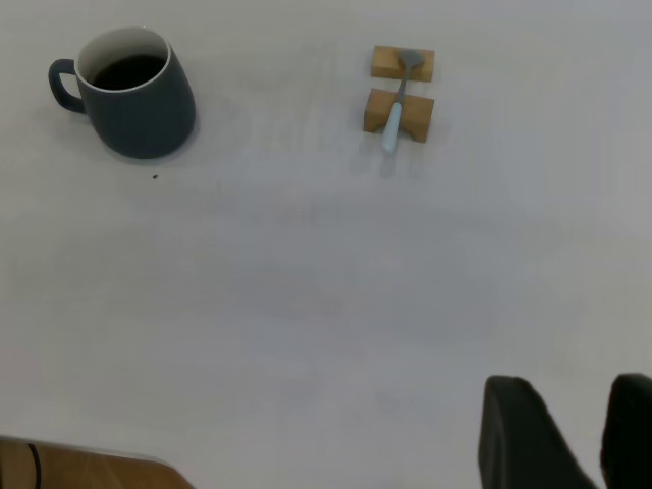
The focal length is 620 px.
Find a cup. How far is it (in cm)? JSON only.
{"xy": [133, 97], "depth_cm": 50.4}
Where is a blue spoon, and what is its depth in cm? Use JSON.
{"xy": [397, 103], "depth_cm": 55.8}
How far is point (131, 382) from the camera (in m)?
0.468
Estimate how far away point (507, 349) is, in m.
0.486
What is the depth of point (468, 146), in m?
0.583
